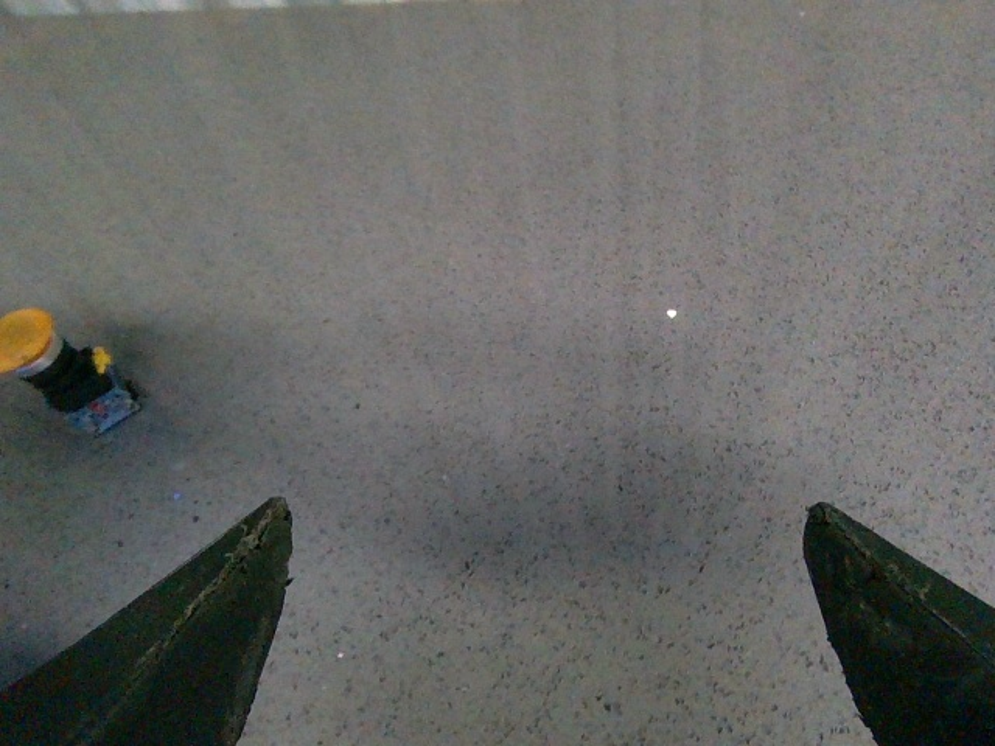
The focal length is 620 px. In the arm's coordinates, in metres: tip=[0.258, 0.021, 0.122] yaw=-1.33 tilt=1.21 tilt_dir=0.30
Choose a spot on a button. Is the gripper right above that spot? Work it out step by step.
Button: at (61, 373)
Where the gripper would land: (586, 718)
Offset right in the image ≈ -0.254 m
Offset up in the image ≈ 0.153 m
Image right, in the arm's axes = (cos(yaw), sin(yaw)) = (cos(-1.33), sin(-1.33)) = (0.238, -0.971)
Image up, in the arm's axes = (-sin(yaw), cos(yaw)) = (0.971, 0.238)
Move = offset right × image right + offset up × image up = -0.254 × (0.238, -0.971) + 0.153 × (0.971, 0.238) = (0.088, 0.283) m
Goal = tip + move = (0.258, 0.021) + (0.088, 0.283) = (0.346, 0.304) m
Distance to move = √(0.088² + 0.283²) = 0.296 m
Lined up (within 0.02 m)? 0.296 ≥ 0.02, so no
